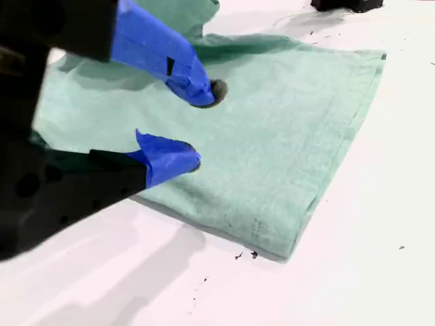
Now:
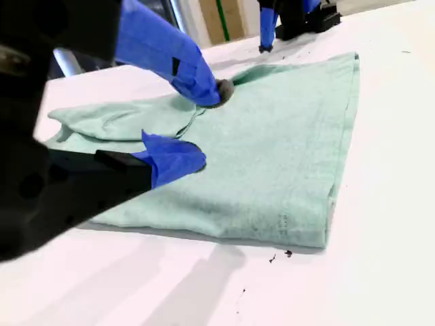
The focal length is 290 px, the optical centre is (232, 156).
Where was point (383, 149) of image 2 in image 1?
[373, 170]
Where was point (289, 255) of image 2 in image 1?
[254, 256]
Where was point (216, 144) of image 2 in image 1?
[216, 120]
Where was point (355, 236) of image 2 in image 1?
[318, 253]
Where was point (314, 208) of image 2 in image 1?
[290, 220]
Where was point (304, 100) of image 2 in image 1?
[316, 94]
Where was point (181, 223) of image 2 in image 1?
[163, 199]
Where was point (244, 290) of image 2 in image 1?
[205, 279]
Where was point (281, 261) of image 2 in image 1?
[246, 260]
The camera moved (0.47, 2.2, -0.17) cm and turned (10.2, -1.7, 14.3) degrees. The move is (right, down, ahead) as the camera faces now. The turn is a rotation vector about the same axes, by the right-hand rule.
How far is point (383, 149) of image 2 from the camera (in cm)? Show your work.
Match in image 1: (373, 170)
Lens distortion: small
Corrected for the turn = (373, 170) rotated by (-10.2, 1.7, -14.3) degrees = (391, 185)
Shift in y = 185 - 149 = 36 px
Pixels from centre = 185 - 156 = 29 px
Depth = (focal length * move down - pixels from centre * move ahead) / shift = (290 * 2.2 - 29 * (-0.17)) / 36 = (638 - (-4.93)) / 36 = 642.93 / 36 = 17.9 cm
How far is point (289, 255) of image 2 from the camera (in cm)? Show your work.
Match in image 1: (254, 256)
Lens distortion: too large to triangulate
Depth by eye ≈ 12.4 cm
